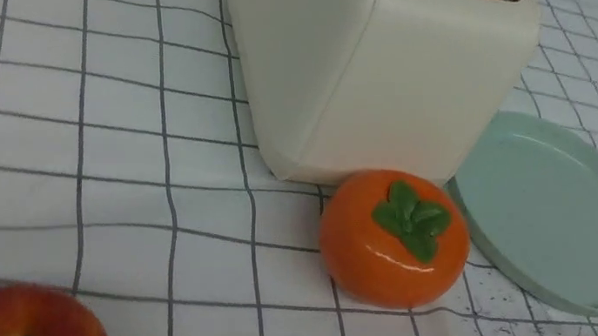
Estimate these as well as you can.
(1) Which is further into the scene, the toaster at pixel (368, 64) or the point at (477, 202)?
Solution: the point at (477, 202)
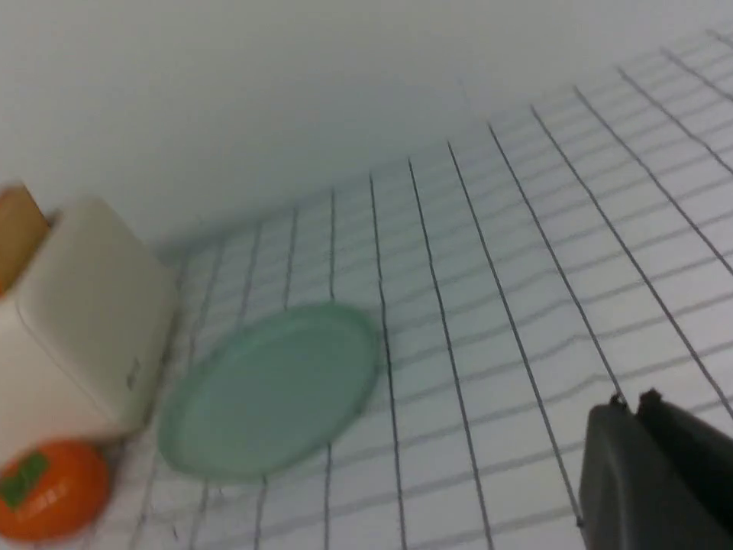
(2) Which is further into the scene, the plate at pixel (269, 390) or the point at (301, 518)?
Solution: the plate at pixel (269, 390)
